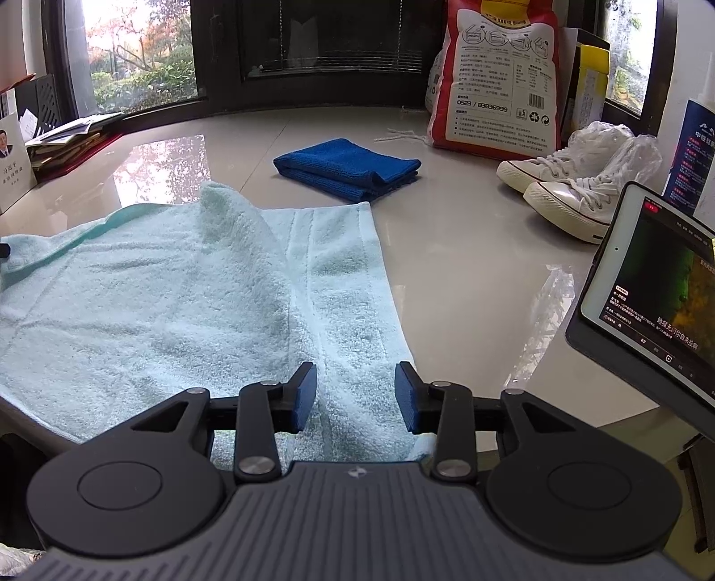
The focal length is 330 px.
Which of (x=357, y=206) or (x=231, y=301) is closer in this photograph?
(x=231, y=301)

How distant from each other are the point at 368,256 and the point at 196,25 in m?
0.89

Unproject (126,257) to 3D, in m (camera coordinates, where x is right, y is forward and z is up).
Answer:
(-0.238, 0.291, 0.034)

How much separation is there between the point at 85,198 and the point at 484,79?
712 millimetres

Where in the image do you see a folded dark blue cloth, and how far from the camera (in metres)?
(349, 168), 0.379 metres

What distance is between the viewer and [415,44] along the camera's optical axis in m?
0.72

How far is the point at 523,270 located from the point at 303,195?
0.26m

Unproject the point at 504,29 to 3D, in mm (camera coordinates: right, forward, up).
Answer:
(257, 395, 443)

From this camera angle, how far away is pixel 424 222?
0.34 metres

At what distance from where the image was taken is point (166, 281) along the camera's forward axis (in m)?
0.26

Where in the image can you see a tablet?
[657,295]

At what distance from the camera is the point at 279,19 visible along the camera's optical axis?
2.148ft

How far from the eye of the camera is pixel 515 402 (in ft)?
0.26

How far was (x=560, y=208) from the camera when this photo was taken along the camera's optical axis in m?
0.30

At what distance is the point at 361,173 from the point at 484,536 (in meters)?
0.36

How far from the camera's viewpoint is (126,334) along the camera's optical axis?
21.8 cm

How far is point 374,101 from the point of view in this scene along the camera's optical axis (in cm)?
81.4

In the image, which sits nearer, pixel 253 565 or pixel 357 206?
pixel 253 565

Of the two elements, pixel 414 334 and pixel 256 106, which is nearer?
pixel 414 334
